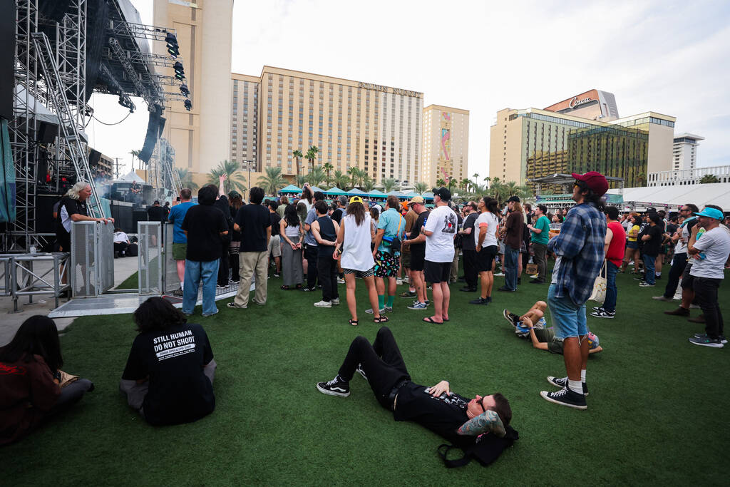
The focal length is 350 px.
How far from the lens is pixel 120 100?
21.9 m

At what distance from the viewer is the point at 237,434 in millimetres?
2643

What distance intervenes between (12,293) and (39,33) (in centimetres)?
993

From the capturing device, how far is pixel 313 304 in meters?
6.55

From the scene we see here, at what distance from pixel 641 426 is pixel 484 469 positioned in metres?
1.59

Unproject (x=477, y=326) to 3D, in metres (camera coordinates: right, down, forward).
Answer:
(1.75, 1.28, 5.51)

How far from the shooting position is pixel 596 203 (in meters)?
3.22

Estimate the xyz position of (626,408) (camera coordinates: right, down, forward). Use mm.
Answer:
(2380, 1496, 3225)

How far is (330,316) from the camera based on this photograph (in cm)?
581

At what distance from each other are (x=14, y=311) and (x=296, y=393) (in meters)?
5.37

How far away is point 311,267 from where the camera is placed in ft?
25.0

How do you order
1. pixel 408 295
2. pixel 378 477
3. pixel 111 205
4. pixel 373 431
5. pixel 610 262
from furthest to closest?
pixel 111 205 → pixel 408 295 → pixel 610 262 → pixel 373 431 → pixel 378 477

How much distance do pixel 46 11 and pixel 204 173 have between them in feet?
161

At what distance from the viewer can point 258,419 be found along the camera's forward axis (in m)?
2.85

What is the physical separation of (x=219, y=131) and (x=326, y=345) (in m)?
64.1

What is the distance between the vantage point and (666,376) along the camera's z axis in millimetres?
3930

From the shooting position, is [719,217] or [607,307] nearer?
[719,217]

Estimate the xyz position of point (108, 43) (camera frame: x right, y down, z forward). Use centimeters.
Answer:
(-1222, -952, 1688)

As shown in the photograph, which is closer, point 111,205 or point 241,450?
point 241,450

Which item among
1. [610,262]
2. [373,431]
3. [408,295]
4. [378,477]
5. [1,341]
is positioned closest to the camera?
[378,477]

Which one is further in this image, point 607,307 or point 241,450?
point 607,307

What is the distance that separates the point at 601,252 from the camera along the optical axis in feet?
10.3

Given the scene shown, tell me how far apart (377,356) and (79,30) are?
15.5 m
